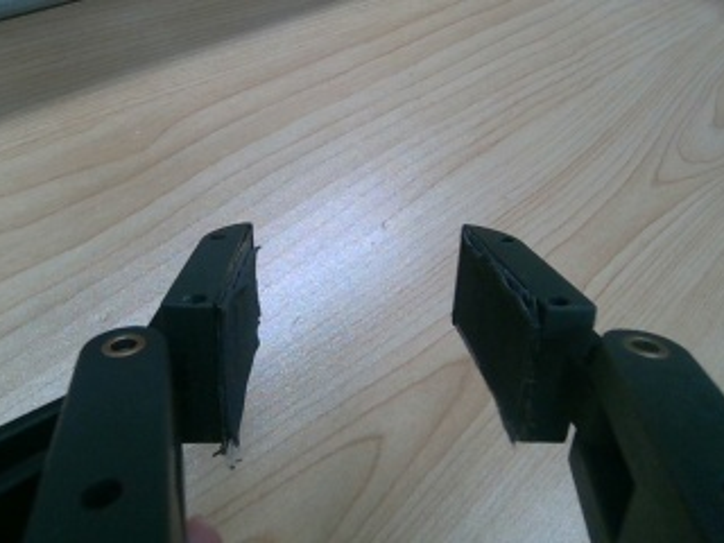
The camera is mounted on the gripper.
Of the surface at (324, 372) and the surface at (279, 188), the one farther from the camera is the surface at (279, 188).
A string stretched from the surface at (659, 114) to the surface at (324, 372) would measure 22.7cm.
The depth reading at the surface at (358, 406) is 14.4cm.
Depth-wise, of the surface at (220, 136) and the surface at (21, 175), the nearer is the surface at (21, 175).
